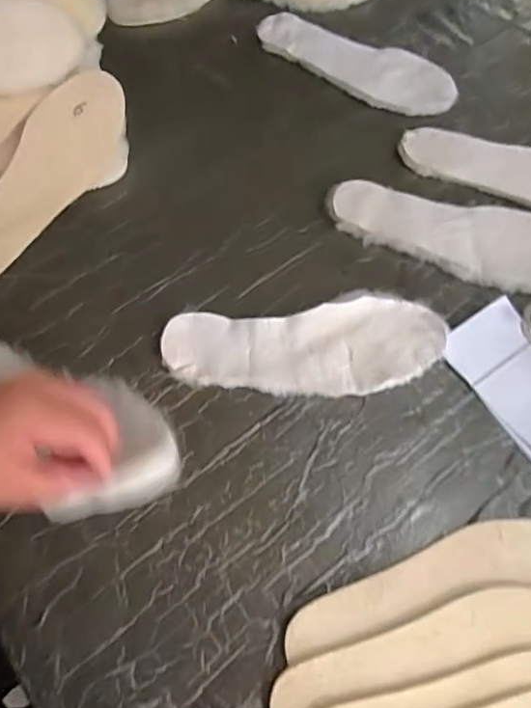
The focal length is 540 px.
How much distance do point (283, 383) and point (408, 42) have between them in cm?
53.5

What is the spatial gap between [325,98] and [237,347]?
0.377 metres

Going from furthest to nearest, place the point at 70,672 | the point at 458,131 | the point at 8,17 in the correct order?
1. the point at 458,131
2. the point at 8,17
3. the point at 70,672

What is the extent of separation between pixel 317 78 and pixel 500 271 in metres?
0.349

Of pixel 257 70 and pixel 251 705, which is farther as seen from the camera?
pixel 257 70

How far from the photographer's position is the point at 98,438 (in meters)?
0.326

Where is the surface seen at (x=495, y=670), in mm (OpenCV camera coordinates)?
(165, 227, 449)

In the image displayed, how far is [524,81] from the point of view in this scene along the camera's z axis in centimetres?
71.1

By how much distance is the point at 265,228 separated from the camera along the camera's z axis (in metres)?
0.614

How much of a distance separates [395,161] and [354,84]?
0.125 m

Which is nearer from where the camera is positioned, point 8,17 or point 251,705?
point 251,705

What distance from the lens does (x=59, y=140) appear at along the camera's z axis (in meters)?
0.565

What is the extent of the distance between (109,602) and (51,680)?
64 mm

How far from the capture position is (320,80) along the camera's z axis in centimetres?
69.6

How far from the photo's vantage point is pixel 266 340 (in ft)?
1.770

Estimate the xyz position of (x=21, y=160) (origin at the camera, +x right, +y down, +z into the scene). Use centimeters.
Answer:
(-27.0, -21.4, 55.8)

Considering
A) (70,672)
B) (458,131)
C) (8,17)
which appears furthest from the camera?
(458,131)

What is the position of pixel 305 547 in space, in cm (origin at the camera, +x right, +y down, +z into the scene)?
(3.1, 16.0, 48.9)

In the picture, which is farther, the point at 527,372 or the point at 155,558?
the point at 527,372

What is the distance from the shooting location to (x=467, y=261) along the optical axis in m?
0.591

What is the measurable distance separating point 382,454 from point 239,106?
1.508 ft

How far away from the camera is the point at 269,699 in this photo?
0.439 m

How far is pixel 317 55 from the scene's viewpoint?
2.283ft
